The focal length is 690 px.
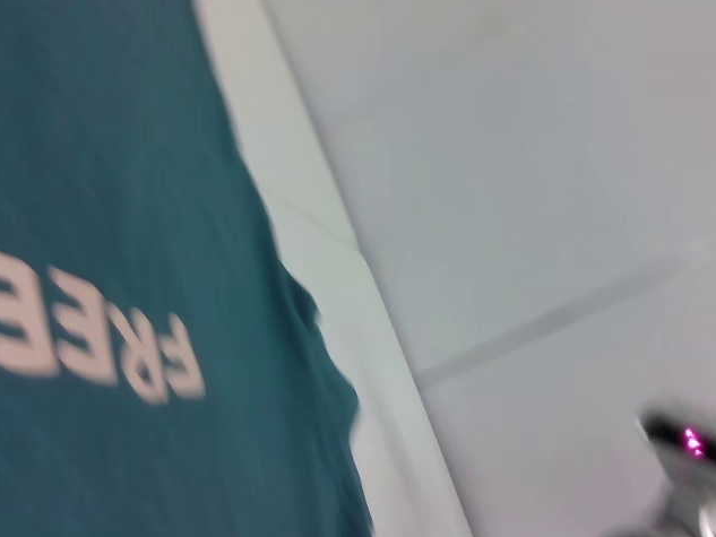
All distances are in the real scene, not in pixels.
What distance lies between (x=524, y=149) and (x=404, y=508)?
48.1cm

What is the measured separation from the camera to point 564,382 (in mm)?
838

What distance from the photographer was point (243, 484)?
411 mm

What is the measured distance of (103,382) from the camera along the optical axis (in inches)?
13.28

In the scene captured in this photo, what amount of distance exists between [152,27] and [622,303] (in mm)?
597

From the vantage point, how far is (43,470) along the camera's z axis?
0.919 ft

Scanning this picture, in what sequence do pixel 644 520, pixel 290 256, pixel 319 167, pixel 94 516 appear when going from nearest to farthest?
1. pixel 94 516
2. pixel 290 256
3. pixel 644 520
4. pixel 319 167

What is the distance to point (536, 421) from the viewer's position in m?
0.844

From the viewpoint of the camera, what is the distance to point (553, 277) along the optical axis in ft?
2.817

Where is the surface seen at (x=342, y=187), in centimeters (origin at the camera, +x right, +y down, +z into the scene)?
(-2.2, -11.6, 97.6)

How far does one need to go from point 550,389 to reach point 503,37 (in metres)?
0.462

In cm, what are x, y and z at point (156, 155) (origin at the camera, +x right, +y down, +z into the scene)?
(-14.5, -8.2, 49.9)

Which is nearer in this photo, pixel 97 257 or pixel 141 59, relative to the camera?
pixel 97 257

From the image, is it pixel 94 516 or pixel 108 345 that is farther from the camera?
pixel 108 345

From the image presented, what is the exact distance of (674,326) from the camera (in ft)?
2.640

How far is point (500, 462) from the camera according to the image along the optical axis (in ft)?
2.795

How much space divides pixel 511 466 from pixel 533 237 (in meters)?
0.284
